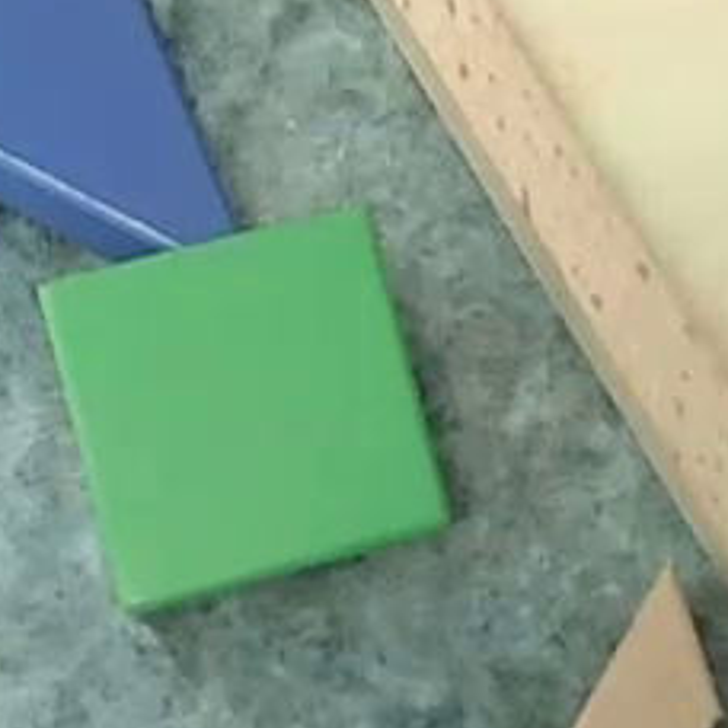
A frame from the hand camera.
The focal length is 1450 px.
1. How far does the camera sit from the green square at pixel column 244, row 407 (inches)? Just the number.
5.2
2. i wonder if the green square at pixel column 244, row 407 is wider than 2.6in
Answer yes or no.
no
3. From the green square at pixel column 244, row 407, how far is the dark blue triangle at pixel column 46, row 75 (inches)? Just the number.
1.7
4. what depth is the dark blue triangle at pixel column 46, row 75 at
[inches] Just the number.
5.7
